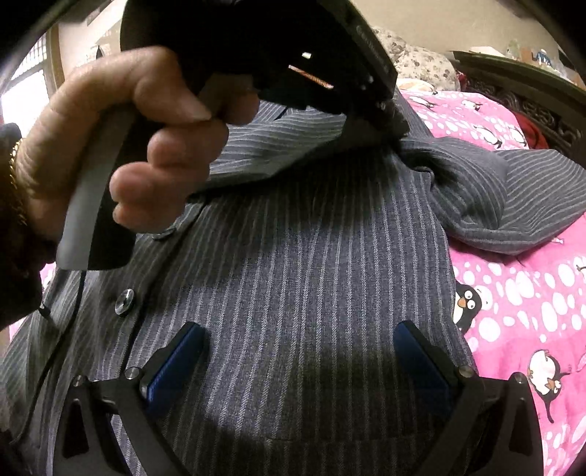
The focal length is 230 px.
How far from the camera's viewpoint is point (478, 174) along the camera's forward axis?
111 millimetres

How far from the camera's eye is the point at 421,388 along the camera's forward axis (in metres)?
0.07

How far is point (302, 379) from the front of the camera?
0.09 m

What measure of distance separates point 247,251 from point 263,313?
4.5 centimetres

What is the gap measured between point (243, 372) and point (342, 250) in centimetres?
8.5

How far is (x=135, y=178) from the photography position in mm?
65

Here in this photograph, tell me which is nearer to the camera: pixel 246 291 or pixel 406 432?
pixel 406 432

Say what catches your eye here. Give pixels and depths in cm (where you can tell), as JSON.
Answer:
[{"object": "jacket button", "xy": [125, 297], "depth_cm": 12.4}, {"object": "gold bracelet", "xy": [15, 176]}]

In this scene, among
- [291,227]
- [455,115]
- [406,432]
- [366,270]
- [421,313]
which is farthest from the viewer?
[455,115]

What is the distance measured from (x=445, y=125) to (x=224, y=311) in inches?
13.48

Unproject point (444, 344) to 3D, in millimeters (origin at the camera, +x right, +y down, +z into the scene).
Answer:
(70, 40, 84)

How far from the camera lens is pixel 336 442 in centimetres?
6.9

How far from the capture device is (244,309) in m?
0.12

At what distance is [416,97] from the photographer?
10.86 inches

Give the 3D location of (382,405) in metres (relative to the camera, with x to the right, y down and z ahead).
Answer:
(0.037, 0.062, 0.077)

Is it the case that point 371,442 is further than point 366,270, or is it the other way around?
point 366,270

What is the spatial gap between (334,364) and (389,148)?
0.16 m

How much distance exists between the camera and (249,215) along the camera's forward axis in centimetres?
16.3
